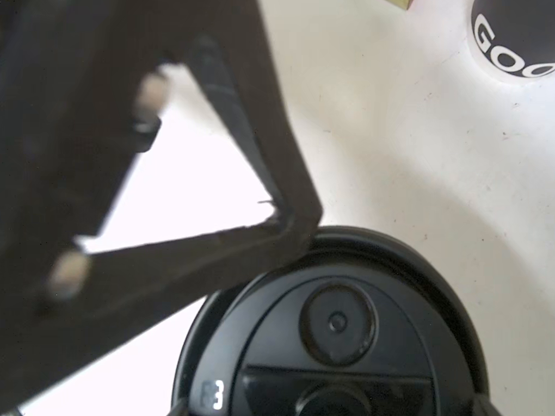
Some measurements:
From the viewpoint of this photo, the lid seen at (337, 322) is 0.09 meters away.
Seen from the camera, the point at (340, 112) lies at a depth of 0.22 meters.
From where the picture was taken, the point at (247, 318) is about 0.09 meters away.
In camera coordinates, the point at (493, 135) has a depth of 0.21 meters.
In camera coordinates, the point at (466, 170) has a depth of 0.21 meters.
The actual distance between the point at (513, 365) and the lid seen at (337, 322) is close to 0.17 meters.
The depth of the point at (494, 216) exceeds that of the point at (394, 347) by 0.12 meters.
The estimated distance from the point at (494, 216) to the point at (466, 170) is 0.03 meters.
